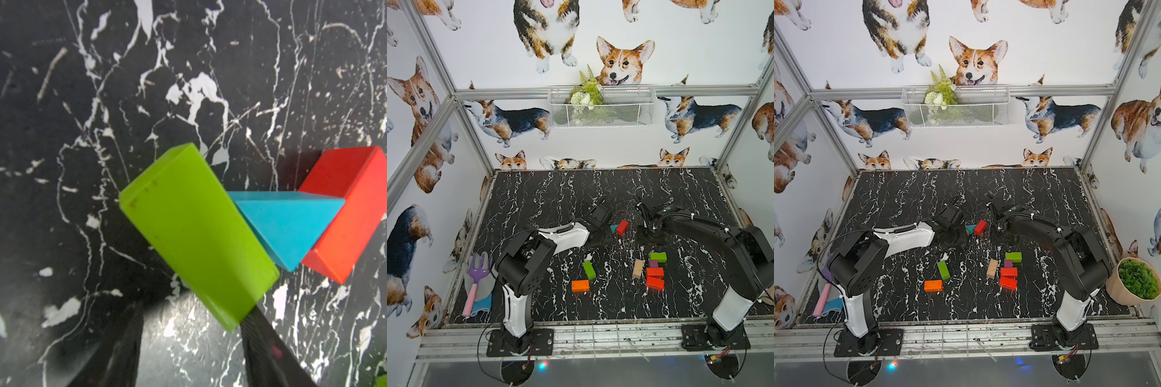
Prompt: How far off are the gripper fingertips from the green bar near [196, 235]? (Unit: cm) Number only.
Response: 4.6

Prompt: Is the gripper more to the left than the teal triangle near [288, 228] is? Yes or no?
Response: yes

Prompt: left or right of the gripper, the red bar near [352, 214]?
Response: right

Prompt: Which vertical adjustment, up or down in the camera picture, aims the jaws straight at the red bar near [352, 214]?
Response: up

